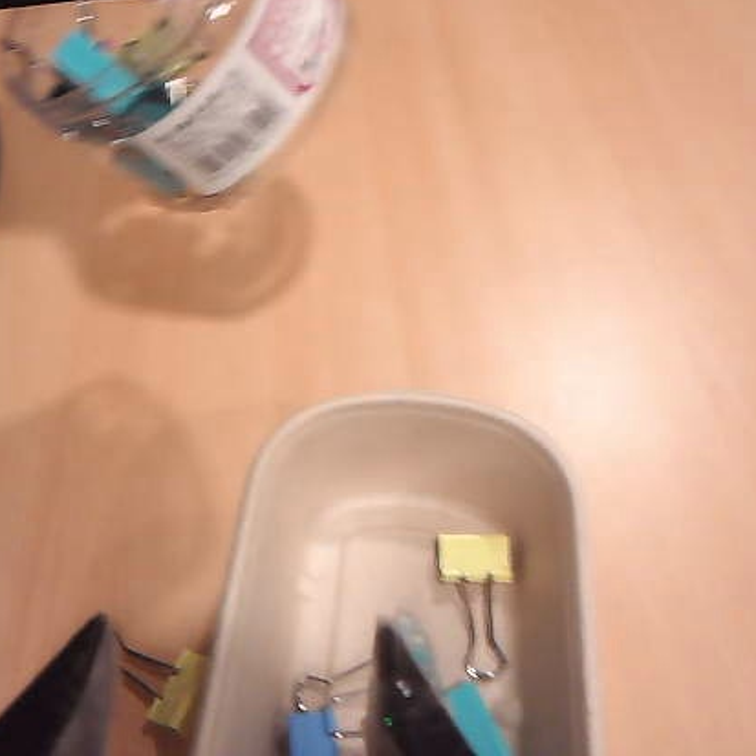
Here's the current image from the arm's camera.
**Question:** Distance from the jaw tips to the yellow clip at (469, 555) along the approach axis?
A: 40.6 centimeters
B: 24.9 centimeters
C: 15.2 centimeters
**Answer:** C

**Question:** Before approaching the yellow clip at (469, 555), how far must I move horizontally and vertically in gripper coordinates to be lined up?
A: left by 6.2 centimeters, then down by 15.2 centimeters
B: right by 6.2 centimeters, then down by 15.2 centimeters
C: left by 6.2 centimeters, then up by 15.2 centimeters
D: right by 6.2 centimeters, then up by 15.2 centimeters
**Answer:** B

